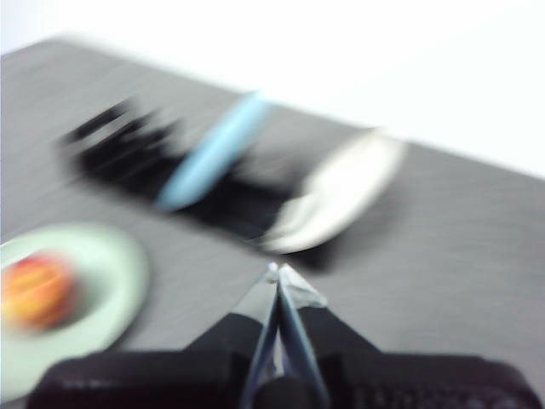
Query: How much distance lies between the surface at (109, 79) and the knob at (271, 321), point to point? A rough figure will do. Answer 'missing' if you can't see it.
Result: missing
Query: hey which is further back, the surface at (20, 321) or the plate
Answer 'missing' if you can't see it.
Result: The plate
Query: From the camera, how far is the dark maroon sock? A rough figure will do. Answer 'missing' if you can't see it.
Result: missing
Query: Which one is more distant from the lens: the surface at (37, 76) or the apple? Answer 'missing' if you can't see it.
Result: The surface at (37, 76)
Query: Calculate the distance from the surface at (116, 211) to the surface at (411, 187). A rough figure will do.
Result: 466 mm
